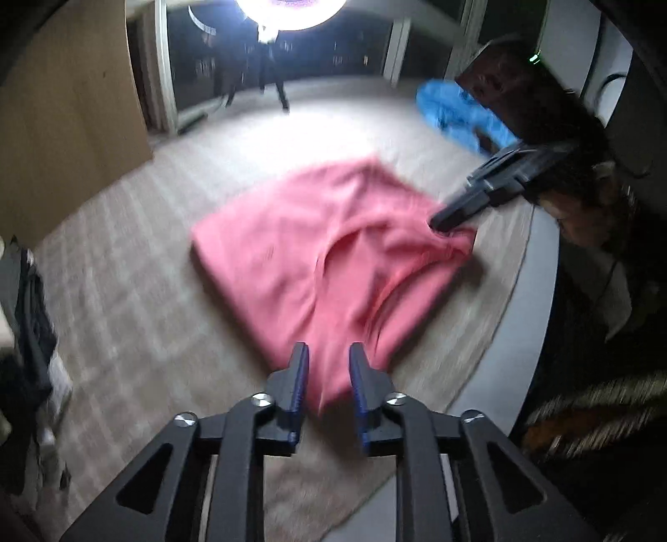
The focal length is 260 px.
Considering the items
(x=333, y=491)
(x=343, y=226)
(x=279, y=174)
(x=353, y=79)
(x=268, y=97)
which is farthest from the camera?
(x=353, y=79)

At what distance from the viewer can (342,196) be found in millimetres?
277

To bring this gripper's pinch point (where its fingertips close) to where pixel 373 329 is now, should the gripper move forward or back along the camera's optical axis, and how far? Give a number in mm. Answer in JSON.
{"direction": "forward", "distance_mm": 81}

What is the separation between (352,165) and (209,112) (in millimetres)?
491

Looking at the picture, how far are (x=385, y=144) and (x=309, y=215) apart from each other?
0.33m

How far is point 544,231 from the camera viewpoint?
1.302ft

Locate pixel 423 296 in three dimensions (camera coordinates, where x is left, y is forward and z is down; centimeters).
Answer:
(-9.2, 23.9, 1.5)

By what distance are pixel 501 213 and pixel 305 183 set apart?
371 mm

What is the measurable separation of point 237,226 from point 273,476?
0.767ft

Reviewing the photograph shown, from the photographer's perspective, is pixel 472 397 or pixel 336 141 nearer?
pixel 472 397

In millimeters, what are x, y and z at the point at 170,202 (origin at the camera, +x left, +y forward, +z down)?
(238, 319, -118)

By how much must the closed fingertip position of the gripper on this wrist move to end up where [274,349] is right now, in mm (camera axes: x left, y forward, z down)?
(41, 56, 17)

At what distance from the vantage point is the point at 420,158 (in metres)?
0.46

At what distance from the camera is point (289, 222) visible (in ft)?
0.82

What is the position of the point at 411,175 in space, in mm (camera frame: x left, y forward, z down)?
(-144, 408, -186)

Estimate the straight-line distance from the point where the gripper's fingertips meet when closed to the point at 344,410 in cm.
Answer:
10.4

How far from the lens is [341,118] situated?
0.53m

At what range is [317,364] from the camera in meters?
0.18

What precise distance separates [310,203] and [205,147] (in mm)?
320

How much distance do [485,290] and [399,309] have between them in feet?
0.49

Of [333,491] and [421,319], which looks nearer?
[333,491]

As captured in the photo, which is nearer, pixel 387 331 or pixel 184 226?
pixel 387 331

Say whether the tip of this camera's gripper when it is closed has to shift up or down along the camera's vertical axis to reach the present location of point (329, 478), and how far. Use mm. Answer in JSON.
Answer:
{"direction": "down", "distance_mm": 128}

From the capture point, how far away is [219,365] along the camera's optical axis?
21.0 centimetres

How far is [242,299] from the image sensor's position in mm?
204

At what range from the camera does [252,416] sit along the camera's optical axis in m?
0.07

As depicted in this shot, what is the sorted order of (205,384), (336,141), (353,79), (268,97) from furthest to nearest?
(353,79) → (268,97) → (336,141) → (205,384)
